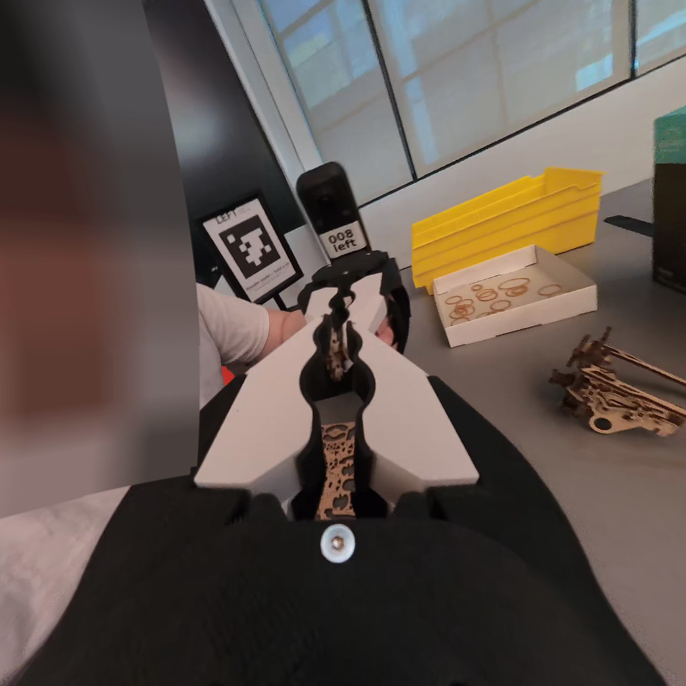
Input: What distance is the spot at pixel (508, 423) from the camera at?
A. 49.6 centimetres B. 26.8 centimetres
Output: B
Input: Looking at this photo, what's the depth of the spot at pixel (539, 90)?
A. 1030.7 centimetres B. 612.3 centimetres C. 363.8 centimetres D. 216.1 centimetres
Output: D
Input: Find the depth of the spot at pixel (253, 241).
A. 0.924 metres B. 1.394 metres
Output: A
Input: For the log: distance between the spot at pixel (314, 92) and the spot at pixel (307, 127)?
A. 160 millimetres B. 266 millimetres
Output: B
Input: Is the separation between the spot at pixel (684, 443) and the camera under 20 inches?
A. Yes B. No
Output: A
